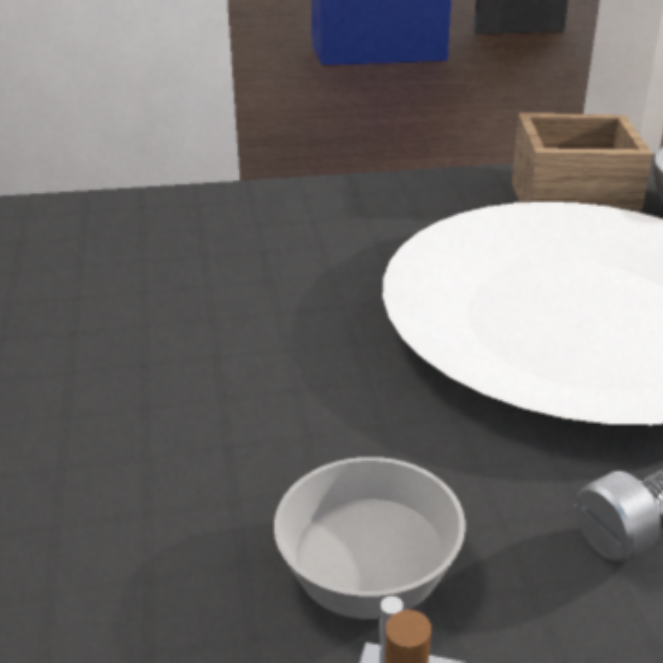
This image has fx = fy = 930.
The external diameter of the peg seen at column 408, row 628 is 1.5 centimeters.
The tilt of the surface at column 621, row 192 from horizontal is 90 degrees.
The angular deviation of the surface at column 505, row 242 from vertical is 69 degrees.
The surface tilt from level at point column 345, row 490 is 69 degrees.
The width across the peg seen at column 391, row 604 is 0.8 centimeters.
